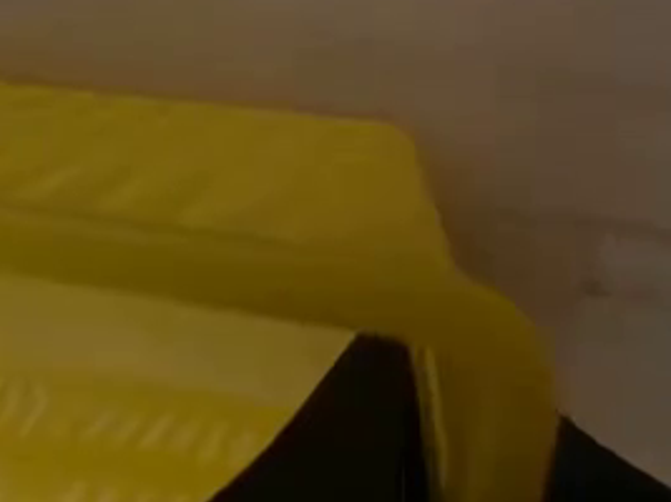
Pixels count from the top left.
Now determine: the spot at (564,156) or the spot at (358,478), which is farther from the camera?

The spot at (564,156).

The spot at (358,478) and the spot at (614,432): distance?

7.3 centimetres.

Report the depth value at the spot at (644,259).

11.3 centimetres.

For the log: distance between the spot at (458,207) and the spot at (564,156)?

1.6 centimetres.

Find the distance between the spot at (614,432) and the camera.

12.5 centimetres.

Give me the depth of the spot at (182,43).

11.9 centimetres.

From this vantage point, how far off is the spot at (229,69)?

11.9 centimetres.

